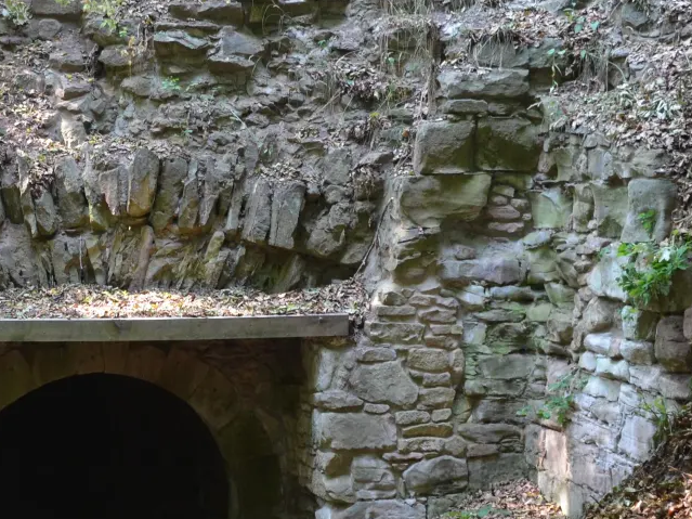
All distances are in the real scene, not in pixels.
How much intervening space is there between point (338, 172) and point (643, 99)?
1.93m

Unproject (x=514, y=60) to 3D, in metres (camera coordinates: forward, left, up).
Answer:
(6.91, -1.01, 1.22)

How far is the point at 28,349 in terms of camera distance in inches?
269

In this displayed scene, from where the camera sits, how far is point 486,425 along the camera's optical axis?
7063 mm

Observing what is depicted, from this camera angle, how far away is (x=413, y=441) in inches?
274

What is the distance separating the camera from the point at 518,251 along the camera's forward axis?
6.99m

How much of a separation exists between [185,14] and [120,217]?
1.68 meters

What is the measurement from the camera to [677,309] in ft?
18.2

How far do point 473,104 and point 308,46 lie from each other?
1495 mm

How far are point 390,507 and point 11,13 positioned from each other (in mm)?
4439

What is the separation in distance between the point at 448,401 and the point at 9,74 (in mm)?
3782

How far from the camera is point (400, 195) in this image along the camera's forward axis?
685cm

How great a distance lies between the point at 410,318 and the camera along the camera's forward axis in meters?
6.89

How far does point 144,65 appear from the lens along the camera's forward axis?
7.54 meters

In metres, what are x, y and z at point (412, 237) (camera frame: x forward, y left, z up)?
(6.82, -0.39, 0.13)

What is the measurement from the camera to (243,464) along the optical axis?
751cm

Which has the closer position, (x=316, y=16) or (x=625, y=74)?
(x=625, y=74)

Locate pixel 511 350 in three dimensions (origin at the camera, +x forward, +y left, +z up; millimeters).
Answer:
(7030, -1015, -575)

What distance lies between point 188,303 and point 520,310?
2077 millimetres
